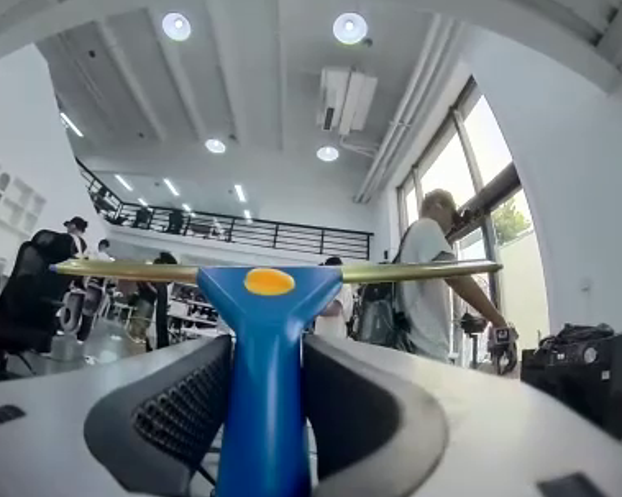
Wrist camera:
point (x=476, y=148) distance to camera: 3.44 m
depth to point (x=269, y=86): 5.18 m
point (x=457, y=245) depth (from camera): 3.95 m
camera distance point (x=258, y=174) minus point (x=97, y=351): 4.36 m
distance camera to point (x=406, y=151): 5.08 m
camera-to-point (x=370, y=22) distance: 3.46 m
